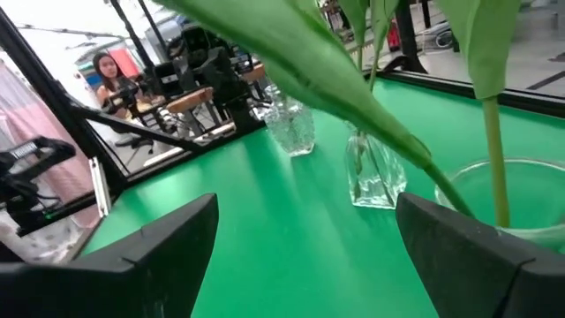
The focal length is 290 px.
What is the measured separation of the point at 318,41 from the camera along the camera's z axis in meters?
0.069

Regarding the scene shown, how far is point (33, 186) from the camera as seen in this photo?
0.728 m

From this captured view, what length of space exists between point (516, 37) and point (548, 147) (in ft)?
11.229

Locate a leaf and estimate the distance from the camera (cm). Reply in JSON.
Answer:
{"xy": [335, 79], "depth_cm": 7.1}

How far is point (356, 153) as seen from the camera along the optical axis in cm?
31.1

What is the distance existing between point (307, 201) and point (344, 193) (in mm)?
51

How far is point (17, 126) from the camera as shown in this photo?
269.9cm

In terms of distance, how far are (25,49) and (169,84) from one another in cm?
33.9

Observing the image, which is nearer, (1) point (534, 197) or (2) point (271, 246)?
(1) point (534, 197)

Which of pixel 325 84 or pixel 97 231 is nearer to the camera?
pixel 325 84

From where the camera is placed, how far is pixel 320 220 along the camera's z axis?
34.5 cm

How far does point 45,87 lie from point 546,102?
2.936 ft

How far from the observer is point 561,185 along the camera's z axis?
10.18 inches

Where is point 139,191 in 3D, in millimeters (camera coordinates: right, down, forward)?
(-341, 81, 683)

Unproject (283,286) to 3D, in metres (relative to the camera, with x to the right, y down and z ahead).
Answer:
(0.002, 0.127, 0.280)

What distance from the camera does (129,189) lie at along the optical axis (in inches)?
28.43

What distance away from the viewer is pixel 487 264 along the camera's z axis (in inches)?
2.61

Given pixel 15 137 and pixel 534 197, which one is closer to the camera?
pixel 534 197
